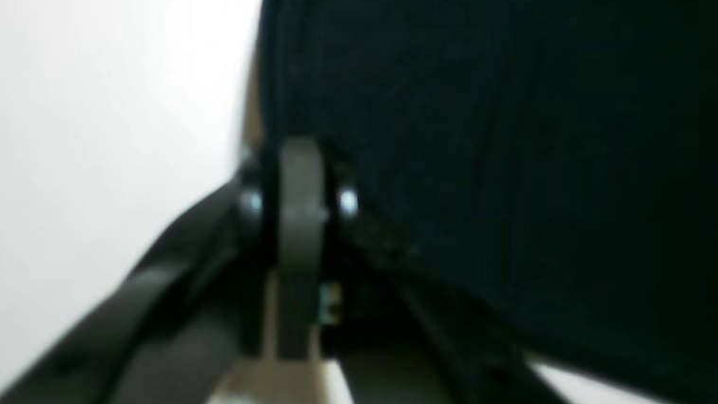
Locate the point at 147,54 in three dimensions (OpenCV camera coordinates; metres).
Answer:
(-0.053, -0.037, 0.123)

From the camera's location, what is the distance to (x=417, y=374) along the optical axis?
2.87 inches

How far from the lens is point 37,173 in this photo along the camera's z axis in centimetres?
11.2

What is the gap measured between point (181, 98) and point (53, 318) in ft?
0.196

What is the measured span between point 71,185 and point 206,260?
0.055m

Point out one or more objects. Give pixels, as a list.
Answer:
- black T-shirt [568,124]

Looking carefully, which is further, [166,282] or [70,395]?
[166,282]

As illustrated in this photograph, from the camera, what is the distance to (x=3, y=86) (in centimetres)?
11.3

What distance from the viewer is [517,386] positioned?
2.55 inches

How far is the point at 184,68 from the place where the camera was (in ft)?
0.409

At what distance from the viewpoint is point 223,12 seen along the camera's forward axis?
0.427 feet

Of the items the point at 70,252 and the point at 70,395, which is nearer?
the point at 70,395

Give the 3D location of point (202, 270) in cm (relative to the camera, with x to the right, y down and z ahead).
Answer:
(-2.5, 1.1, 7.9)

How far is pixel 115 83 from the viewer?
120mm

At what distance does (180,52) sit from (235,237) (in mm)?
61

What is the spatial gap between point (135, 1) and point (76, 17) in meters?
0.015

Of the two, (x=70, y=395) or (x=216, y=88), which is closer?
(x=70, y=395)

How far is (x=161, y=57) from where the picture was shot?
124 millimetres
